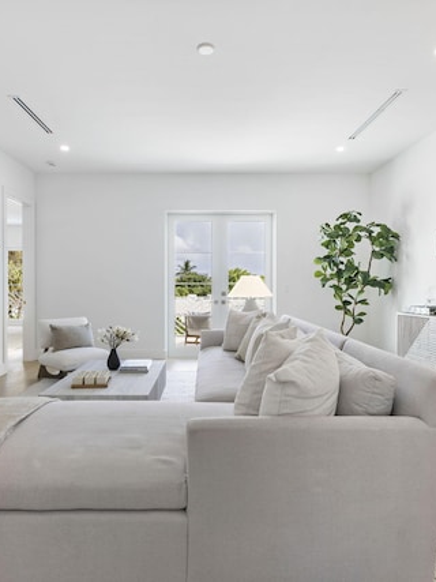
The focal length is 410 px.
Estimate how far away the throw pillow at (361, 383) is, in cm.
149.1
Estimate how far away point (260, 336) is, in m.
2.639
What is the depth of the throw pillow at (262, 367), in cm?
170.9
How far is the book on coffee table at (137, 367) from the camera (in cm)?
347.9
